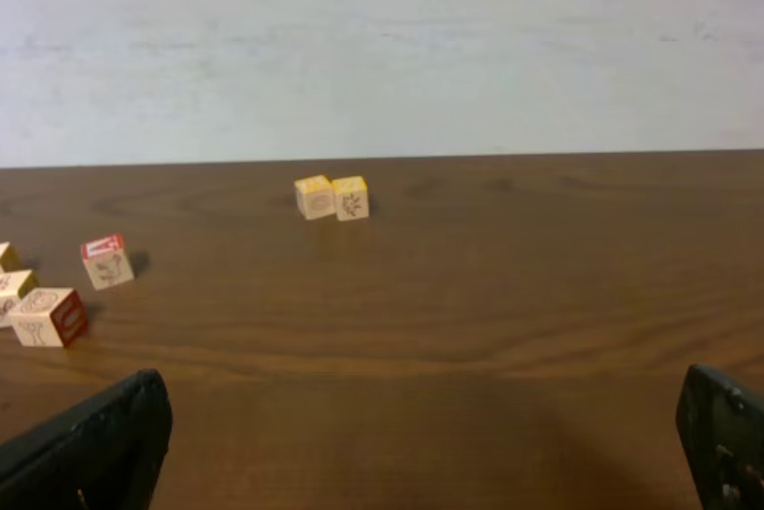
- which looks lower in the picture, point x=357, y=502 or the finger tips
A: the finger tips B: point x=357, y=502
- B
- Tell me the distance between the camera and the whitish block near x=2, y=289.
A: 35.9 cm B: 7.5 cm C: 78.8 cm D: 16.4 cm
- A
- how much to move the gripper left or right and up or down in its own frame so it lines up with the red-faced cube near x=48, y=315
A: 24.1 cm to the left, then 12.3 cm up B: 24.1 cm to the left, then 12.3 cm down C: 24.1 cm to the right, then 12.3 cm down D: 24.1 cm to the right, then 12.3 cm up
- B
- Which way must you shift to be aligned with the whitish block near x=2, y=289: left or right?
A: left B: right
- A
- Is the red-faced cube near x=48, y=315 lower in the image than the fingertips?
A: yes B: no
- B
